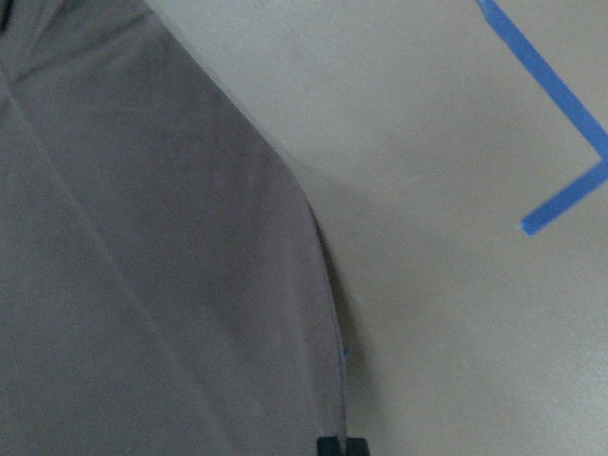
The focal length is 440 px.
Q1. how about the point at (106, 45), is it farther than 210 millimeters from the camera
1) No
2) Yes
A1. 2) Yes

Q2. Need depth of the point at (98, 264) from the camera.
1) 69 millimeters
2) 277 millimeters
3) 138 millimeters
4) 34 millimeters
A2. 2) 277 millimeters

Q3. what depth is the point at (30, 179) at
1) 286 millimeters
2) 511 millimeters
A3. 1) 286 millimeters

